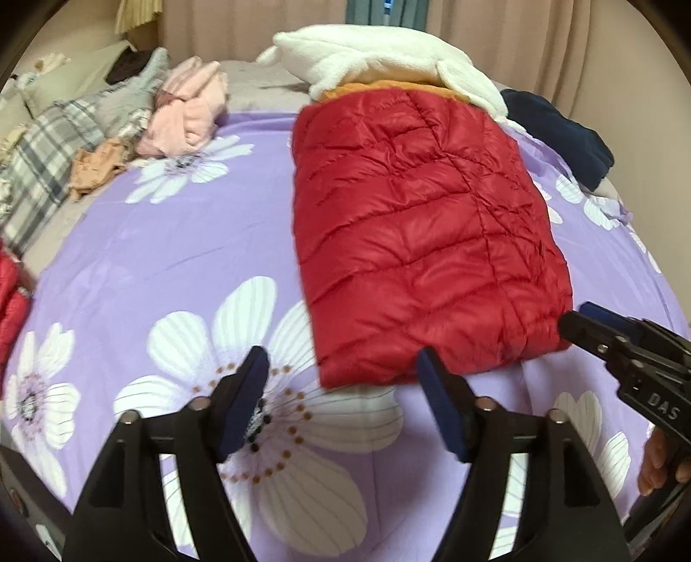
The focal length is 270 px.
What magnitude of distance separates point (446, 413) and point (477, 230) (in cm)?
10.0

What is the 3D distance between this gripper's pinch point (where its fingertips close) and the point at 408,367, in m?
0.032

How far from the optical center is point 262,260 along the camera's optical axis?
0.774ft

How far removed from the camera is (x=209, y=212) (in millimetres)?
278

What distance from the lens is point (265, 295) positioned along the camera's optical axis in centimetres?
21.1

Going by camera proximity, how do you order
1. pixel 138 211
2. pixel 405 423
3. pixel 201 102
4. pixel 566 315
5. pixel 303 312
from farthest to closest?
1. pixel 201 102
2. pixel 138 211
3. pixel 303 312
4. pixel 405 423
5. pixel 566 315

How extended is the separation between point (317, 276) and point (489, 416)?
11.2 cm

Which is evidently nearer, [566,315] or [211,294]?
[566,315]

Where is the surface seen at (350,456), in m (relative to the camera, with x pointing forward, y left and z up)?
(0.139, -0.003, -0.106)

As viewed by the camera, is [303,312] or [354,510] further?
[303,312]

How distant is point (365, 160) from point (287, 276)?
0.383 feet

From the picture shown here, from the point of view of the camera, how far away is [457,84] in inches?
14.74

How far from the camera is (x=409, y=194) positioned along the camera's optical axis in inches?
5.59

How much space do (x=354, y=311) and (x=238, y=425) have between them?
0.073 metres

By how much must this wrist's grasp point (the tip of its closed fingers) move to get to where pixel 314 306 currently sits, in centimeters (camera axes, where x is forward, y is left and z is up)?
(1.6, 1.7, 2.2)

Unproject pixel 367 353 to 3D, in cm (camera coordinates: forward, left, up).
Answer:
(12.0, -1.0, -3.2)

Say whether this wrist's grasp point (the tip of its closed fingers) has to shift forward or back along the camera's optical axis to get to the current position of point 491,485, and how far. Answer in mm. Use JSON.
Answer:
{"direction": "back", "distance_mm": 89}

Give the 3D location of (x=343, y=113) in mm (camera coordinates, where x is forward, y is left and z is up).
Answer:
(172, 2, 128)

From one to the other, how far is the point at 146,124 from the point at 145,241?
294 millimetres

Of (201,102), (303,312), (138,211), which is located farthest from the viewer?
(201,102)

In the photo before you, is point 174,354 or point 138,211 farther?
point 138,211

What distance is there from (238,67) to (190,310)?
1.077 m

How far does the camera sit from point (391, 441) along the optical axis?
0.478 ft

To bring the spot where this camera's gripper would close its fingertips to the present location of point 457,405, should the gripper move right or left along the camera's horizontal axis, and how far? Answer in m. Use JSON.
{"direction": "right", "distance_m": 0.037}

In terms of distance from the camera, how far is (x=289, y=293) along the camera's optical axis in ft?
0.704

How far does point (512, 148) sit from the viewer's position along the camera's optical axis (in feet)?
0.532

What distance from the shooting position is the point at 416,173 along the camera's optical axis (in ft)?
0.485
